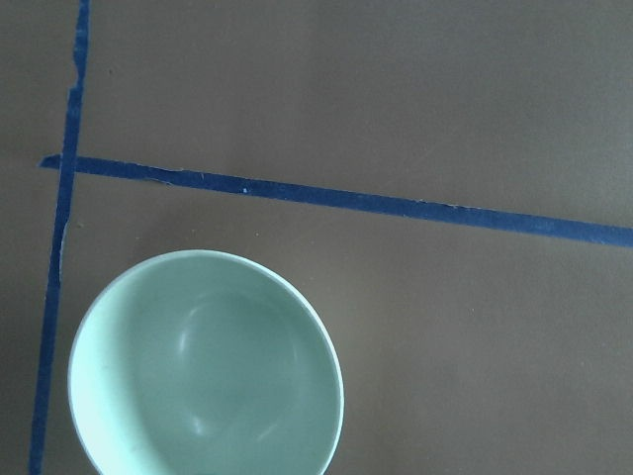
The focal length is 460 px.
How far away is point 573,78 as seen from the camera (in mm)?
241

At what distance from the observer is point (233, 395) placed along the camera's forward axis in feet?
0.853

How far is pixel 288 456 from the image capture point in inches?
9.25

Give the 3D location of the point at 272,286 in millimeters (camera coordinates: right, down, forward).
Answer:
(-22, 24, 219)

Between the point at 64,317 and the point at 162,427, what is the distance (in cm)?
9.4

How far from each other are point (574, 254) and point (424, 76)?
0.411 feet

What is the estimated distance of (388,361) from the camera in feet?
0.851

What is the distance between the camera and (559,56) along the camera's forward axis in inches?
9.51

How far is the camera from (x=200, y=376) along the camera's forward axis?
0.856 ft

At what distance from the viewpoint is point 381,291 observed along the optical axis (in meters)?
0.258

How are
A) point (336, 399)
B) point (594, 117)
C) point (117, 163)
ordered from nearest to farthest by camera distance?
point (336, 399)
point (594, 117)
point (117, 163)

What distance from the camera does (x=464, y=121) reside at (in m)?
0.249

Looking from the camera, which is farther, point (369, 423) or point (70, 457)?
point (70, 457)

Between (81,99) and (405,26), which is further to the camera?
(81,99)

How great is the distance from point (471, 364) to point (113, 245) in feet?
0.722

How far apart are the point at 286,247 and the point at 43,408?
18.6 centimetres

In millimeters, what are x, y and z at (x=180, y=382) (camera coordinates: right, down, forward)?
(-78, 83, 261)

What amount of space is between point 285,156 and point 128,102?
10.1 cm

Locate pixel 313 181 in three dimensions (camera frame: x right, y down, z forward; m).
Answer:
(-0.003, -0.031, 0.260)

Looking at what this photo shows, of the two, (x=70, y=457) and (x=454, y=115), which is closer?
(x=454, y=115)

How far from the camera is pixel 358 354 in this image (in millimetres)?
262

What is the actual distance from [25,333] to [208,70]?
0.654ft

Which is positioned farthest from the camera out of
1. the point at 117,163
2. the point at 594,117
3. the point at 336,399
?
the point at 117,163
